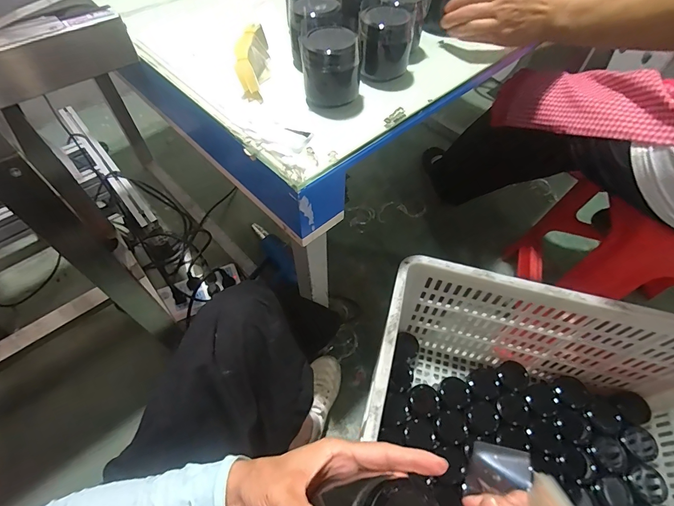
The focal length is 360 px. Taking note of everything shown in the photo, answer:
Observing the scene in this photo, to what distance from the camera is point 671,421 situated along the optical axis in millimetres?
687

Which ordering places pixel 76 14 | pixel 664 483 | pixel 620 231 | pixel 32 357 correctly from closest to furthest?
pixel 76 14 < pixel 620 231 < pixel 664 483 < pixel 32 357

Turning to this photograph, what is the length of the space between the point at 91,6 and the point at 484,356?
902 mm

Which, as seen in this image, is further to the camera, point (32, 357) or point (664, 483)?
point (32, 357)

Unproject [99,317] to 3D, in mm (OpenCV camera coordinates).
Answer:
(-600, 164, 899)

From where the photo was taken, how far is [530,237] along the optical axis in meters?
0.96

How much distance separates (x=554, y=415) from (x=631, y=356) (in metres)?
0.20

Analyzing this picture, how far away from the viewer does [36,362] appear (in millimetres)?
842

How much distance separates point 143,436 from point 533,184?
1.23m

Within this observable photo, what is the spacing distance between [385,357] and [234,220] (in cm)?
75.2

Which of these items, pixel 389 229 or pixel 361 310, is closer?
pixel 361 310

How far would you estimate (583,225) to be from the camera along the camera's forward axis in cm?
89.4

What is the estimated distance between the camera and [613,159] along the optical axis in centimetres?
55.5

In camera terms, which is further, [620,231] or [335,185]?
[620,231]

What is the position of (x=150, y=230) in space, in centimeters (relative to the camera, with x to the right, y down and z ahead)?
(-47.3, -5.6, 90.4)

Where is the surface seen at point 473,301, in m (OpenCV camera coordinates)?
(0.257, 0.091, 0.670)

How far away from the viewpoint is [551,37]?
46.3cm

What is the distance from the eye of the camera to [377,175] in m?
1.12

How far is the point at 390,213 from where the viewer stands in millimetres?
1105

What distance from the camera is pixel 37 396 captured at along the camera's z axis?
2.620 ft

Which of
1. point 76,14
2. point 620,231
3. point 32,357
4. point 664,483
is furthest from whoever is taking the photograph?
point 32,357

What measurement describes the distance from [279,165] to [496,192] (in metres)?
1.05

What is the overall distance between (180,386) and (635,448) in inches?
36.96
